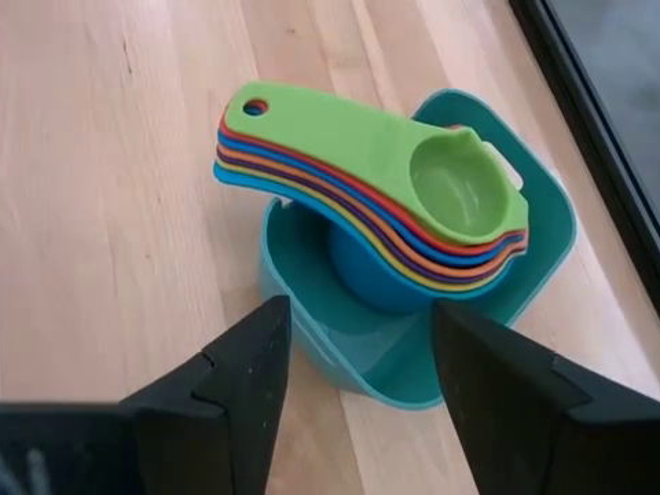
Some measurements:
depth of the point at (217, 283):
21.7 cm
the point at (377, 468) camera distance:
21.2 cm
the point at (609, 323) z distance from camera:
29.3 cm
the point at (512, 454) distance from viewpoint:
7.1 cm
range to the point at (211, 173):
23.7 cm
